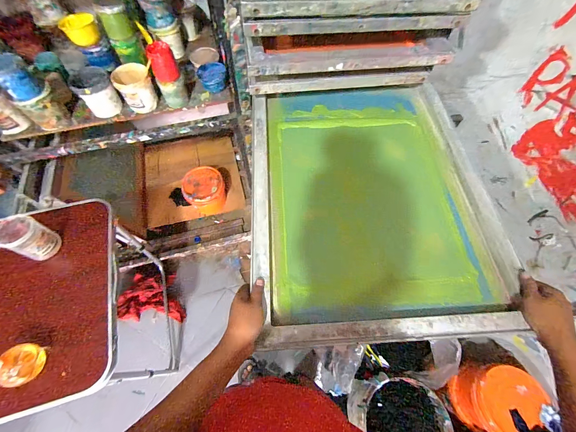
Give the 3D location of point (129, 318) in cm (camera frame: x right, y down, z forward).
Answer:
(-78.5, 50.8, 133.6)

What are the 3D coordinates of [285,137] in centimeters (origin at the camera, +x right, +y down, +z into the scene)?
(-0.6, -20.3, 70.0)

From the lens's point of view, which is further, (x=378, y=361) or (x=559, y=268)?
(x=378, y=361)

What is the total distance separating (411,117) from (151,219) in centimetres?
136.1

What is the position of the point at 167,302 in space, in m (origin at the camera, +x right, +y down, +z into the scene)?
(-0.622, 0.449, 1.396)

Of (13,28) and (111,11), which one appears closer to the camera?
(111,11)

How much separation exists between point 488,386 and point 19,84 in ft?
5.679

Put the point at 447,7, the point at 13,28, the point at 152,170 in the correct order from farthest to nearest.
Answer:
1. the point at 152,170
2. the point at 13,28
3. the point at 447,7

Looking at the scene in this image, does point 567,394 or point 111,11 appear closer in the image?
point 567,394

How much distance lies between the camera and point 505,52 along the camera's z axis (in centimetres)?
87.2

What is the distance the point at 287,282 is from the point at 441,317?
269 millimetres

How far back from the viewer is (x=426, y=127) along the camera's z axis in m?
0.695

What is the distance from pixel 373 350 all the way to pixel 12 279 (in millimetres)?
1353

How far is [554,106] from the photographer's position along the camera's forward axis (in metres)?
0.776

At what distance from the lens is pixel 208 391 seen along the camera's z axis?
1.244 ft

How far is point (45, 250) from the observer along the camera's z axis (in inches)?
31.38

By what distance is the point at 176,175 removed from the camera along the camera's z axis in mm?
1731

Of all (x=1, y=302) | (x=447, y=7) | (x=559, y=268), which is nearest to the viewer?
(x=447, y=7)

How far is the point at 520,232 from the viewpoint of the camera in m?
0.939

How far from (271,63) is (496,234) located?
58.1 centimetres

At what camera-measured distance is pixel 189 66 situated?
1.145 meters

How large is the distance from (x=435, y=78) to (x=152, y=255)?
155.2 centimetres

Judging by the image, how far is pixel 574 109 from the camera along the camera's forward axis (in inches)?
28.79
